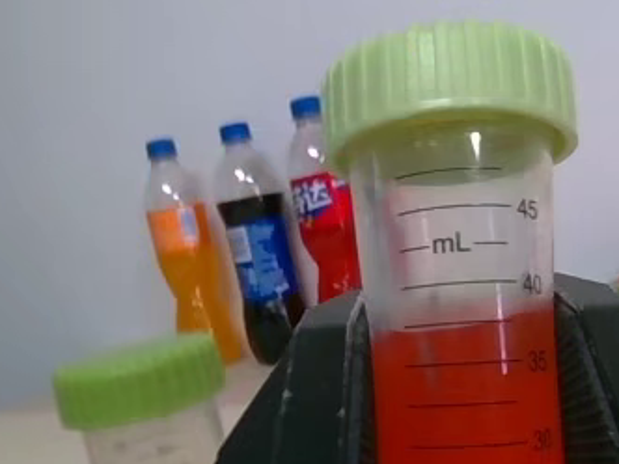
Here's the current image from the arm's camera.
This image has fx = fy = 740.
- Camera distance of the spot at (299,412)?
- 2.9 inches.
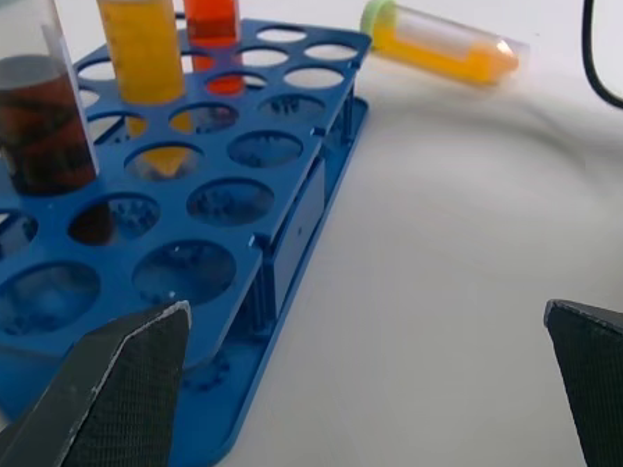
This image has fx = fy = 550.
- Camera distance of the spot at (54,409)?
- 2.5 inches.
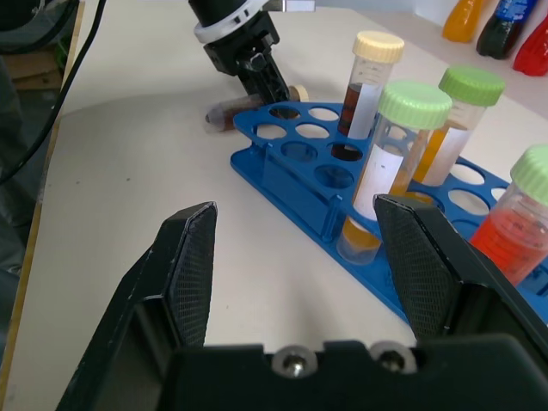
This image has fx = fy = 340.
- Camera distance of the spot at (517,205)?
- 5.7 inches.
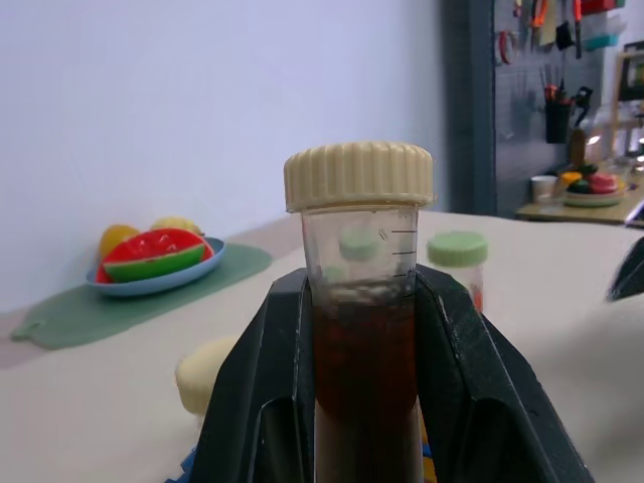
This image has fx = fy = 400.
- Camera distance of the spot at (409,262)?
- 3.2 inches.
